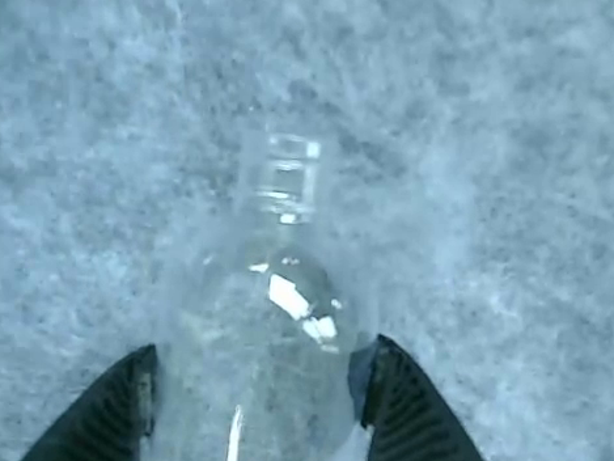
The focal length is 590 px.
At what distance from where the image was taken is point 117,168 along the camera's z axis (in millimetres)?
116

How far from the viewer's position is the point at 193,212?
119mm

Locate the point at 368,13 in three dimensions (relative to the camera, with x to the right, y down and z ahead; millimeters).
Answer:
(11, -40, 112)

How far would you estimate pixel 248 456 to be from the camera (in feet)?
0.39

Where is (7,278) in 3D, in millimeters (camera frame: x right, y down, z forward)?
(-62, 10, 120)

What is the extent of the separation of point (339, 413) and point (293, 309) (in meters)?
0.02

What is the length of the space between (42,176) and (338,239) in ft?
0.20

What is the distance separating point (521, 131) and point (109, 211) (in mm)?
84

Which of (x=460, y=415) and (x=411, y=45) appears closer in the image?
(x=411, y=45)

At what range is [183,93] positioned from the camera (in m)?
0.11

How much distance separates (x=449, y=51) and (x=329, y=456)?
84 millimetres

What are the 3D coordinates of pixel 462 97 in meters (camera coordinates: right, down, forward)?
(0.030, -0.026, 0.117)

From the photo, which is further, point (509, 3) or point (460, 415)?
point (460, 415)

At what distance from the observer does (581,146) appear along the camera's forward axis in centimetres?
12.1

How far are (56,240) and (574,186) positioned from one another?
105 mm

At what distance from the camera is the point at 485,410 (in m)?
0.13

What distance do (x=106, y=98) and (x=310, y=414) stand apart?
0.07m

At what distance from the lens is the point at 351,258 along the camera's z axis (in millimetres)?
119

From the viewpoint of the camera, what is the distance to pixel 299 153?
0.12 m

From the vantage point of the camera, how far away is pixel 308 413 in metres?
0.12
